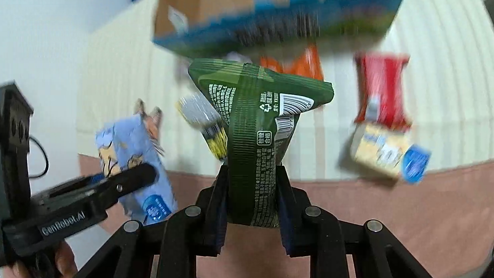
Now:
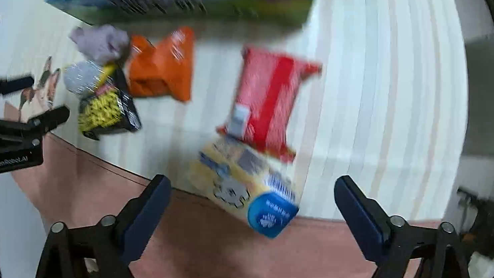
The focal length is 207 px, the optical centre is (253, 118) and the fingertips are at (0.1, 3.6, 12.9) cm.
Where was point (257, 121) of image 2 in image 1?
[386, 105]
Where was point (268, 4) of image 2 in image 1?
[367, 23]
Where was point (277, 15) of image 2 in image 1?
[371, 29]
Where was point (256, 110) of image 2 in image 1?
[384, 98]
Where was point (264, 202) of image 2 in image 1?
[410, 155]
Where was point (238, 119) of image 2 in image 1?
[373, 108]
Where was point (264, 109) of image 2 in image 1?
[388, 96]
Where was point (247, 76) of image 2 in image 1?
[370, 76]
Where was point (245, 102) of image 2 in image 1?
[374, 93]
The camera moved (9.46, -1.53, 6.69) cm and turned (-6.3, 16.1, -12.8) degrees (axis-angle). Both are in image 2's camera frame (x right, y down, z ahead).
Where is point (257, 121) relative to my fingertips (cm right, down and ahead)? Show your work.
Same point in image 1: (386, 105)
Lens distortion: too large to triangulate
Depth by eye ≈ 18.7 cm
Right of the camera = (x - centre x) · depth / focal length = (257 - 253) · 18.7 / 207 = 0.4 cm
Down from the camera = (y - centre y) · depth / focal length = (121 - 118) · 18.7 / 207 = 0.3 cm
From the fingertips = (right, down, depth) - fingertips = (0.4, 0.3, 18.7) - (0.1, 3.6, 12.9) = (0.3, -3.3, 5.8) cm
Would the fingertips close on that exact spot? no
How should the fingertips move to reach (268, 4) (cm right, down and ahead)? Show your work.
Same point in image 1: (367, 23)
Lens distortion: too large to triangulate
Depth by eye ≈ 16.7 cm
Right of the camera ≈ 1.4 cm
Down from the camera ≈ -10.3 cm
From the fingertips = (right, down, depth) - fingertips = (1.4, -10.3, 16.7) - (0.1, 3.6, 12.9) = (1.3, -13.9, 3.8) cm
Would the fingertips close on that exact spot? no
